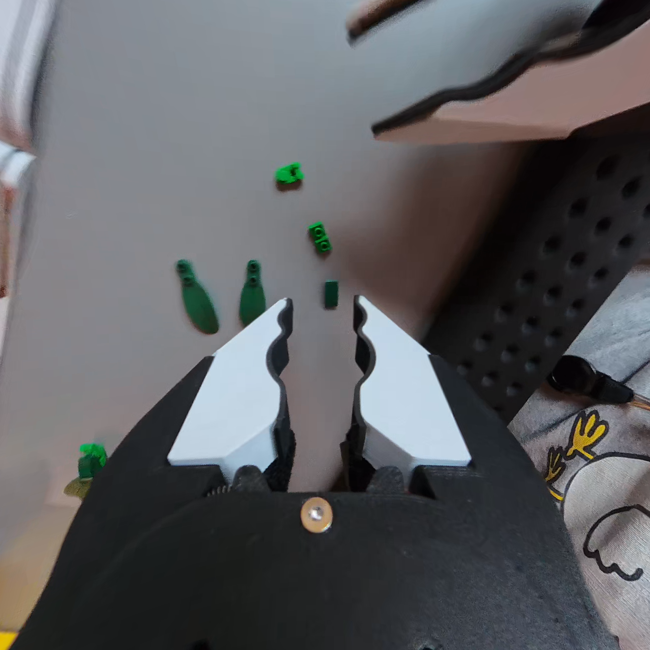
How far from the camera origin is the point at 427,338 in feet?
0.61

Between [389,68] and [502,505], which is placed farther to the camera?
[389,68]

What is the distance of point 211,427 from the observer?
7.0cm

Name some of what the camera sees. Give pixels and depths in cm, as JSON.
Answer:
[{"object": "small dark green tile", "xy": [330, 293], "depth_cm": 17.2}, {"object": "partly built green model", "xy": [90, 464], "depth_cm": 18.4}, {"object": "bright green two-stud plate", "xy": [321, 237], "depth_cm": 16.2}]

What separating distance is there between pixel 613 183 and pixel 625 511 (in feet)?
0.68

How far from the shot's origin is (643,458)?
18.1 cm

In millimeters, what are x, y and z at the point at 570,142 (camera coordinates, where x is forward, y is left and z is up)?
(146, -131, 97)

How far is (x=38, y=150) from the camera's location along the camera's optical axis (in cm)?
13.3

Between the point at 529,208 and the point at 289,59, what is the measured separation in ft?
0.49

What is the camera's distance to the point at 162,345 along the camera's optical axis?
0.17m

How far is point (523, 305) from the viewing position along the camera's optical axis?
17.1 centimetres

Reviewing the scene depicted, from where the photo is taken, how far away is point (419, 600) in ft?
0.13

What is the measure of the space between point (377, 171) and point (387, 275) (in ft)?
0.20

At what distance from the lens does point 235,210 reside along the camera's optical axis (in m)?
0.15

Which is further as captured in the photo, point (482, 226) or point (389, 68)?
point (482, 226)

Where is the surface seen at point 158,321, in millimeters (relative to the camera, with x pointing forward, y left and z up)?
(170, 104, 2)

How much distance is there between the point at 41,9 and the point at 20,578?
1.271 feet

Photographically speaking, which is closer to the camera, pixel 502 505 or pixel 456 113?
pixel 502 505
